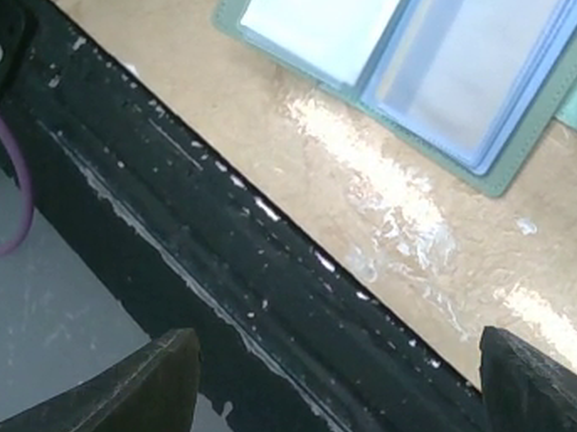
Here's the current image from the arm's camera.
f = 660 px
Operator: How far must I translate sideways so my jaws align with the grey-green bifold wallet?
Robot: right by 1.9 in
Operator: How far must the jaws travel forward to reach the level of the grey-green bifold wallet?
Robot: around 6.8 in
